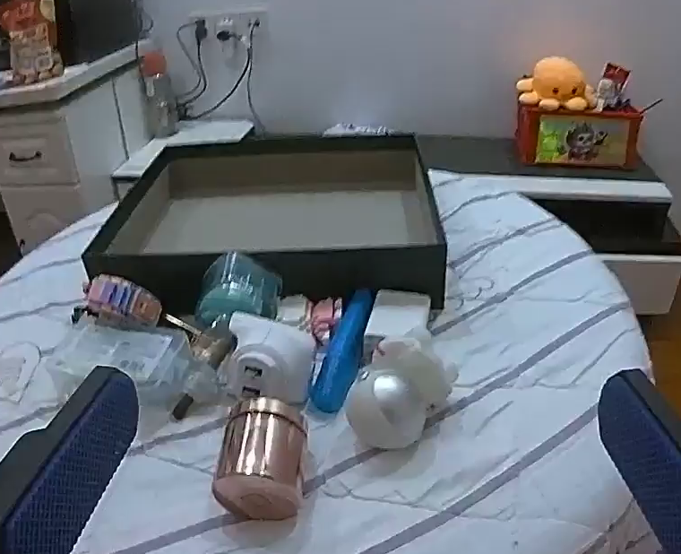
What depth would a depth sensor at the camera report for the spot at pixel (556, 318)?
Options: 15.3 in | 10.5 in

15.3 in

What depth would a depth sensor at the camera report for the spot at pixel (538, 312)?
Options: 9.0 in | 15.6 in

15.6 in

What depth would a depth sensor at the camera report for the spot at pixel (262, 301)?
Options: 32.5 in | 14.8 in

14.8 in

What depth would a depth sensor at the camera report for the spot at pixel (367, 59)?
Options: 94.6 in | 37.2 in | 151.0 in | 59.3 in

59.3 in

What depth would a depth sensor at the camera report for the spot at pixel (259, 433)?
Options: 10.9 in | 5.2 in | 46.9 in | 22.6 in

10.9 in

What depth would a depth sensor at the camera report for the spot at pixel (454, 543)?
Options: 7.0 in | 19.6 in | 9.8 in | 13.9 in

9.8 in

